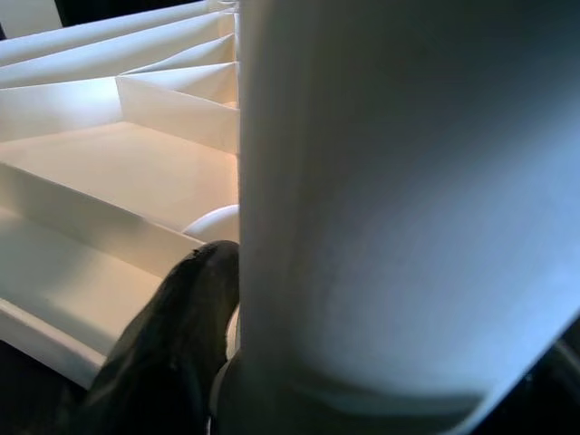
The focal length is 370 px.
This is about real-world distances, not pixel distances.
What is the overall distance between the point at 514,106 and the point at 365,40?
0.02m

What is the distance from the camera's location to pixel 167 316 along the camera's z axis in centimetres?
6.3

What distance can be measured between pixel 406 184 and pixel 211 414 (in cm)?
5.4

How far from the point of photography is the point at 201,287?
7.1cm

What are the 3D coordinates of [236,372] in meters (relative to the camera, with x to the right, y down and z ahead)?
(-0.010, 0.031, 0.069)

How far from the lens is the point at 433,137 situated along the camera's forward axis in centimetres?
4.7

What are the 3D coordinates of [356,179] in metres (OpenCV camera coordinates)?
(0.010, -0.005, 0.052)

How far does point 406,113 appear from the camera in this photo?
1.86 inches

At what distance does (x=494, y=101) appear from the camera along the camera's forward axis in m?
0.04

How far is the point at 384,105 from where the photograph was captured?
0.156ft

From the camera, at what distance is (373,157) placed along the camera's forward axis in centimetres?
5.0

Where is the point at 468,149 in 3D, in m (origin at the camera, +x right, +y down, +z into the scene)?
(0.023, -0.008, 0.047)

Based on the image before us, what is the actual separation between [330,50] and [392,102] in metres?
0.01

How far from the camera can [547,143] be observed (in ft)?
0.15

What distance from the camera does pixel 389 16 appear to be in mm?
43

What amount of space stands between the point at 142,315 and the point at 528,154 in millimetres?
66

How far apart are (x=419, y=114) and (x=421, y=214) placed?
1.4cm

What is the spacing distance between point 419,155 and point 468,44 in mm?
14
